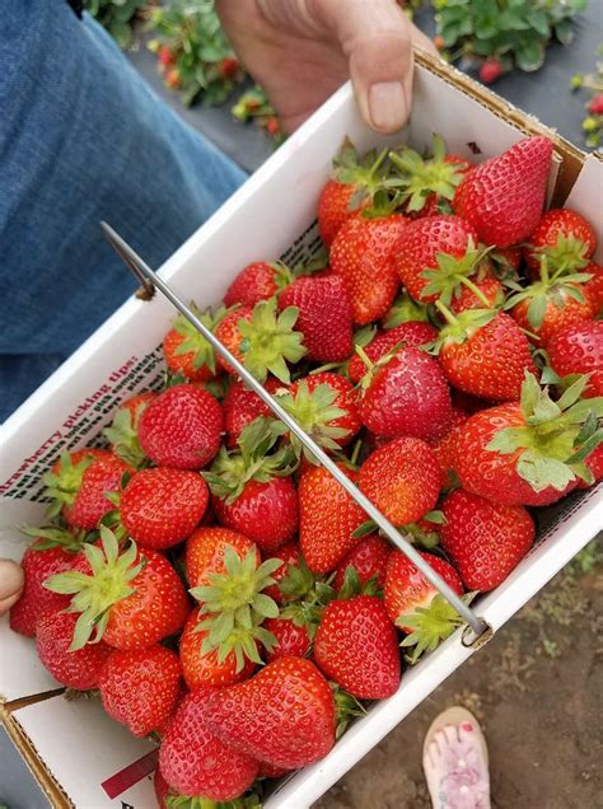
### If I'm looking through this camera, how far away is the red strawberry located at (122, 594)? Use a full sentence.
The camera sees the red strawberry located at (122, 594) at a depth of 39.5 centimeters.

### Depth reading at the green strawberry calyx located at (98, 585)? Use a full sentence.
Looking through the camera, the green strawberry calyx located at (98, 585) is about 39.8 centimeters away.

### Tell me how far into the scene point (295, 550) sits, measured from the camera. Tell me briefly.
The camera sees point (295, 550) at a depth of 41.9 centimeters.

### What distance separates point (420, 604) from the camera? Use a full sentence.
Relative to the camera, point (420, 604) sits at a depth of 37.6 centimeters.

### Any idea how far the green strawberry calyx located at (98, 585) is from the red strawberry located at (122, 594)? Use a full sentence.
The 3D distance between the green strawberry calyx located at (98, 585) and the red strawberry located at (122, 594) comes to 1.0 centimeters.

